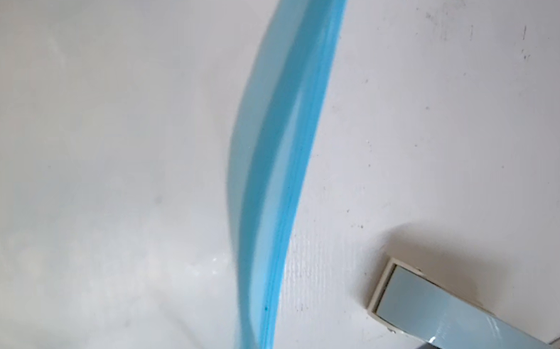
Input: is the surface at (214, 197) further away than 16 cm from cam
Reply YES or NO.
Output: YES
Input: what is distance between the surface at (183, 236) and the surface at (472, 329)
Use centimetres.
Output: 19.9 cm
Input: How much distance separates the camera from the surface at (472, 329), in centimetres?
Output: 31.8 cm
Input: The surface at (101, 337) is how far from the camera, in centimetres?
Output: 22.9 cm
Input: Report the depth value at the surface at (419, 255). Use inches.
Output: 14.0 in
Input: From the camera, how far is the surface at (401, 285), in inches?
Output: 12.3 in
